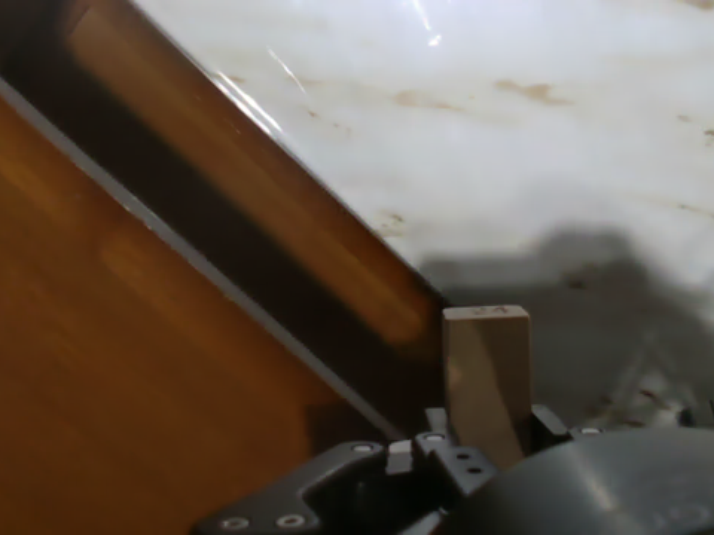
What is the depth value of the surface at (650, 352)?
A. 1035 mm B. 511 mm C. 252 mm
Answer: B
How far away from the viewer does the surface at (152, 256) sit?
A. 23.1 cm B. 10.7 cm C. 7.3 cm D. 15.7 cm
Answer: A
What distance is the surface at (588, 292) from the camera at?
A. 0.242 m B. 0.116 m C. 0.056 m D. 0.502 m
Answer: D
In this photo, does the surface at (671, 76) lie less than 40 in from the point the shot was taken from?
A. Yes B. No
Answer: A
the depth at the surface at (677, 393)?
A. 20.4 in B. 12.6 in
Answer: A
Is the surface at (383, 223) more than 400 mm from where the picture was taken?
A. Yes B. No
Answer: A
